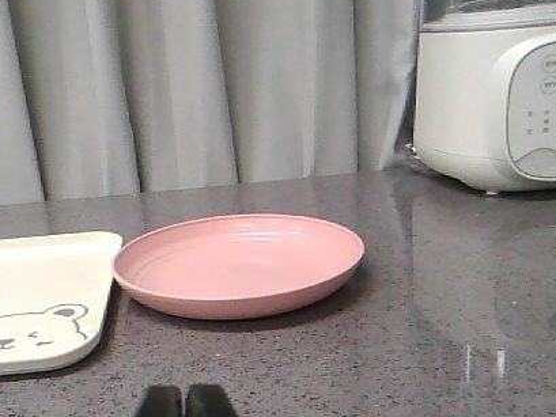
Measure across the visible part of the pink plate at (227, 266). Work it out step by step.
Physical size ≈ 18.8 cm
Edges: (114, 273), (359, 260)
Size in the image = √((359 − 114)² + (273 − 260)²) = 245 px
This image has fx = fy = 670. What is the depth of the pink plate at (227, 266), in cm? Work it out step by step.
Distance = focal length × physical size / size in the image = 670 × 18.8 / 245 = 51.4 cm
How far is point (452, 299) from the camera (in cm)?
47.9
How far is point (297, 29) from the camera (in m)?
0.827
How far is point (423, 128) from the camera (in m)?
0.772
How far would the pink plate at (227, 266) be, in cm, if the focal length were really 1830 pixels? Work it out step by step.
Distance = focal length × physical size / size in the image = 1830 × 18.8 / 245 = 140.4 cm
